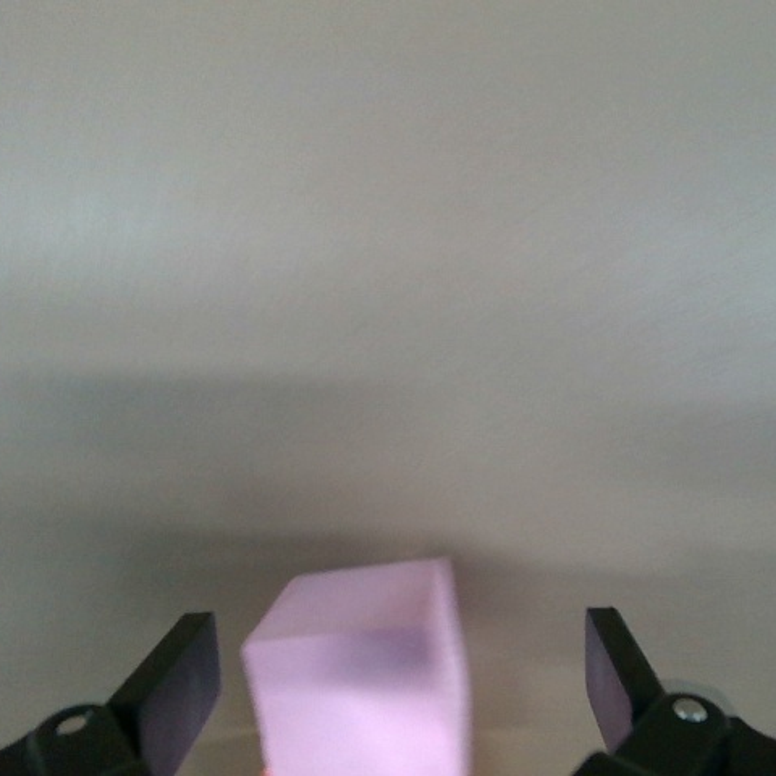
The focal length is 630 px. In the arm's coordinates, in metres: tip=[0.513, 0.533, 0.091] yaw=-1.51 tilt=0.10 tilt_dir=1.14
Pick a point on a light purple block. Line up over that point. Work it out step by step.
Light purple block: at (356, 673)
Going straight down, the gripper lands at: (411, 597)
Error right in the picture: about -0.013 m
Error up in the picture: about -0.017 m
Picture right, in the arm's axes = (cos(yaw), sin(yaw)) = (cos(-1.51), sin(-1.51)) = (0.061, -0.998)
Picture up, in the arm's axes = (-sin(yaw), cos(yaw)) = (0.998, 0.061)
Move = error right * picture right + error up * picture up = -0.013 * (0.061, -0.998) + (-0.017) * (0.998, 0.061) = (-0.018, 0.012) m
Target = tip + move = (0.513, 0.533) + (-0.018, 0.012) = (0.495, 0.545) m
Distance to move = sqrt((-0.018)^2 + 0.012^2) = 0.022 m
Already lined up (within 0.02 m)? 0.022 >= 0.02, so no
